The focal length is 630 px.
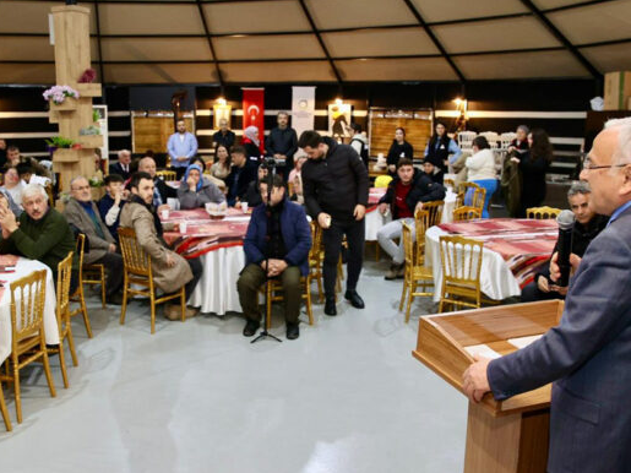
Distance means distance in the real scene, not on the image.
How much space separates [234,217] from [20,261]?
219 cm

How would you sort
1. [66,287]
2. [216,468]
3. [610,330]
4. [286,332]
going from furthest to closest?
[286,332] > [66,287] > [216,468] > [610,330]

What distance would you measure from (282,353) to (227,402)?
34.8 inches

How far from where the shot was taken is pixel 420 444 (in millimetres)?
3478

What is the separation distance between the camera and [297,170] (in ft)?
25.4

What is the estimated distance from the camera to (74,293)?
15.8ft

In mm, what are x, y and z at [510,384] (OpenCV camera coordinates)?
(515, 393, 1711)

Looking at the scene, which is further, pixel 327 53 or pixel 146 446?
pixel 327 53

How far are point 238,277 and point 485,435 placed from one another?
3449 millimetres

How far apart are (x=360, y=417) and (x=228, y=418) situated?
2.58ft

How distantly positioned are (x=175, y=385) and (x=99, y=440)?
771 mm

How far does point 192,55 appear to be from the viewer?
40.0 feet

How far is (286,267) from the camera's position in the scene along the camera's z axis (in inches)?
201

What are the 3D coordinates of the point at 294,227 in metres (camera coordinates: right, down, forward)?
(-0.17, -0.07, 5.09)

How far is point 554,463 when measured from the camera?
1.73m

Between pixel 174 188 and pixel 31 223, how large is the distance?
2.76 meters

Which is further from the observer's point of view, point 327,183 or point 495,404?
point 327,183

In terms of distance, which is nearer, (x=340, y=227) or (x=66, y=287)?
(x=66, y=287)

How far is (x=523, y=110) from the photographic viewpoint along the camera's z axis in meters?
11.6

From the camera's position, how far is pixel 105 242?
559cm

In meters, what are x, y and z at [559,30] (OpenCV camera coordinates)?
(3.62, -3.08, 9.66)

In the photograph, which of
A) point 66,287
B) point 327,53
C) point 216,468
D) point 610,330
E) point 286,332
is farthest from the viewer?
point 327,53

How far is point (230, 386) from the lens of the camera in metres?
4.13
